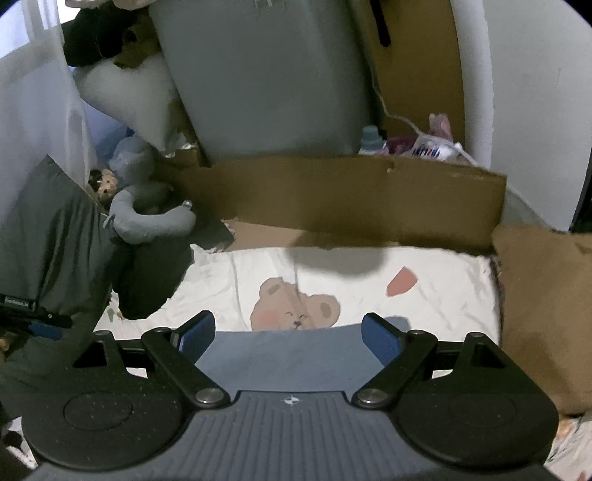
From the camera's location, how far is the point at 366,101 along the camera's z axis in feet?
2.087

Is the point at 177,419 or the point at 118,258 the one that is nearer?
the point at 177,419

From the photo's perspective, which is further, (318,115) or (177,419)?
(318,115)

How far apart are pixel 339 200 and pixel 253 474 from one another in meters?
0.624

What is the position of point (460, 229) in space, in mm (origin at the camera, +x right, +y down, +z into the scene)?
(334, -52, 494)

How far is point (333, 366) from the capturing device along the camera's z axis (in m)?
0.426

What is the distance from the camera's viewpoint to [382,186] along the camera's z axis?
1.745ft

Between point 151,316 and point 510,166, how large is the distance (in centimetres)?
86.1

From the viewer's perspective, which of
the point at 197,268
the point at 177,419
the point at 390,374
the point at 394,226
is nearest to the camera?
the point at 177,419

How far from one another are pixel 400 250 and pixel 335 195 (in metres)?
0.195

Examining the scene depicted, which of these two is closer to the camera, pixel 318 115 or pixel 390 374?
pixel 390 374

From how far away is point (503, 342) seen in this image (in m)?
0.307

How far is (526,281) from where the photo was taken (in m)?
0.299

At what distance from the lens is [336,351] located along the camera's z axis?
1.457 feet

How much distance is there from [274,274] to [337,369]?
0.291 meters

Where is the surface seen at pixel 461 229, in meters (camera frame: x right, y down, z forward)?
(0.335, -0.051, 0.492)

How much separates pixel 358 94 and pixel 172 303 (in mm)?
706

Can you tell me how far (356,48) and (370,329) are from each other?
0.726m

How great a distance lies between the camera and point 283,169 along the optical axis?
0.647 metres

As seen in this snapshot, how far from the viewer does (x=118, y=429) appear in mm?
39

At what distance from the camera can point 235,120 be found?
63.7 cm

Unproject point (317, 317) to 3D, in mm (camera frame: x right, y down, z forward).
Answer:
(40, 125, 536)

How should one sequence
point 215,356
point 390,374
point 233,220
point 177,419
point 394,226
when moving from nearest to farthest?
point 177,419
point 390,374
point 215,356
point 394,226
point 233,220
